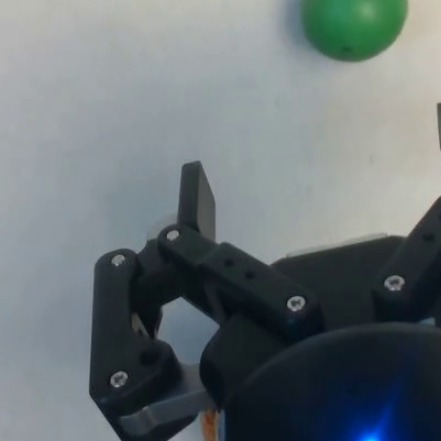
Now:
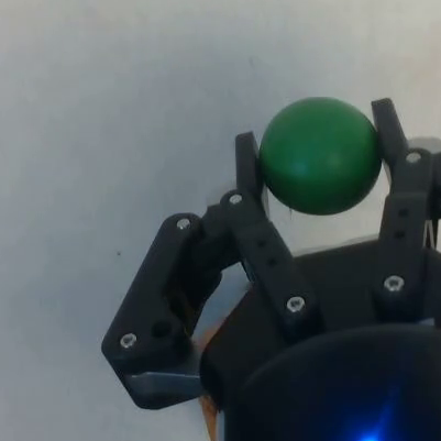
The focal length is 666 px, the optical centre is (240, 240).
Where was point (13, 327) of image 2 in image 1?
[12, 363]
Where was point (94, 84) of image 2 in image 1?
[114, 119]
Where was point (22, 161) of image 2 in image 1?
[34, 194]
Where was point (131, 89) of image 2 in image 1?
[152, 125]
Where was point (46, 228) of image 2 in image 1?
[54, 263]
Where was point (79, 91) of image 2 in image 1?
[98, 126]
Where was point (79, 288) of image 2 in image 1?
[84, 325]
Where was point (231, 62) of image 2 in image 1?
[257, 101]
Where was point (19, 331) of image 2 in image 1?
[17, 367]
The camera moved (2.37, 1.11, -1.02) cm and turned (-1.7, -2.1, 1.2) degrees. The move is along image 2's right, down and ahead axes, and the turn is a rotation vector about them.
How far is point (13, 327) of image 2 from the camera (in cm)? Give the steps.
In image 1: (12, 363)
Lens distortion: small
Without the rotation = (12, 363) rotated by (1.7, 2.1, -1.2) degrees = (42, 346)
Shift in x = 42 - 13 = 29 px
Pixels from centre = 42 - 240 = -198 px
Depth = (focal length · move right - pixels from centre · move ahead) / shift = (666 · 2.37 - (-198) · (-1.02)) / 29 = (1578.42 - 201.96) / 29 = 1376.46 / 29 = 47.5 cm
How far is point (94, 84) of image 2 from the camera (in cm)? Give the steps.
In image 1: (114, 119)
Lens distortion: small
Without the rotation = (114, 119) rotated by (1.7, 2.1, -1.2) degrees = (136, 102)
Shift in x = 136 - 94 = 42 px
Pixels from centre = 136 - 240 = -104 px
Depth = (focal length · move right - pixels from centre · move ahead) / shift = (666 · 2.37 - (-104) · (-1.02)) / 42 = (1578.42 - 106.08) / 42 = 1472.34 / 42 = 35.1 cm
